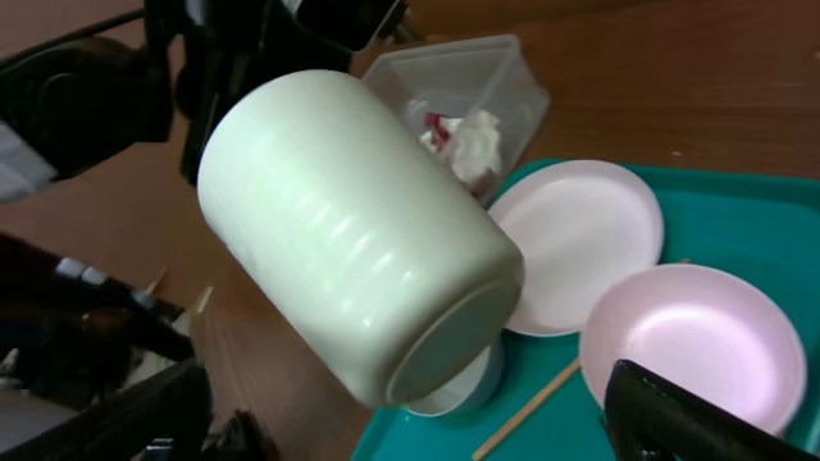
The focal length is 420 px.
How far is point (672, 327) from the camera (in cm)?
30.1
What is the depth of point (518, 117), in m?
0.503
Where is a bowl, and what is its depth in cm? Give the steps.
Location: (477, 388)
Opposite edges: (428, 417), (503, 362)
Apparent size = √((503 - 428)² + (417 - 362)²) = 93 px
Physical size ≈ 8.3 cm
Depth = focal length × physical size / apparent size = 420 × 8.3 / 93 = 37.5 cm
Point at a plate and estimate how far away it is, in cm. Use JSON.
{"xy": [577, 215], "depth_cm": 41.1}
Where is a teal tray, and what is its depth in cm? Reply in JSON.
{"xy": [741, 218], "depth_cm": 31.9}
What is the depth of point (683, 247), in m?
0.336
